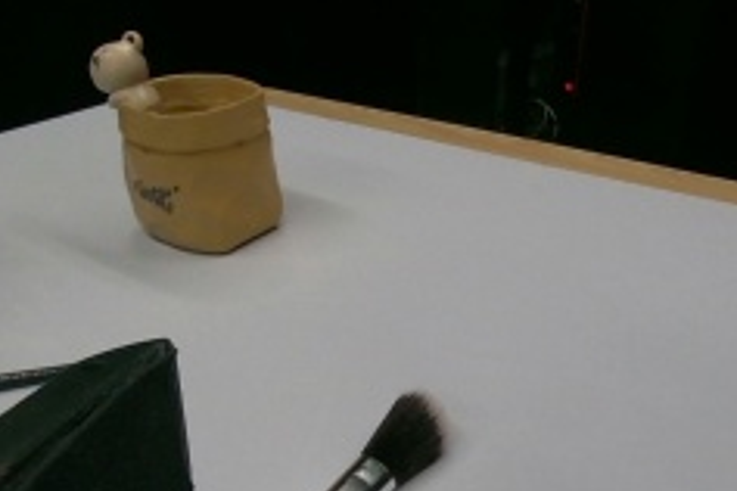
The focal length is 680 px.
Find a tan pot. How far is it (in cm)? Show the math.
Location: (200, 160)
Edges: (125, 175), (272, 151)
Size in the image = sqrt((272 - 125)**2 + (175 - 151)**2) = 149 px
Physical size ~ 7.8 cm
Depth = focal length * physical size / size in the image = 680 * 7.8 / 149 = 35.6 cm
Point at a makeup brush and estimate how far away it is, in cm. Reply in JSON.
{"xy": [405, 445], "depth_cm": 22.3}
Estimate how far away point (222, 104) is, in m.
0.374
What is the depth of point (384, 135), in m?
0.520
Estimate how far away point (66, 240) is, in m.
0.379
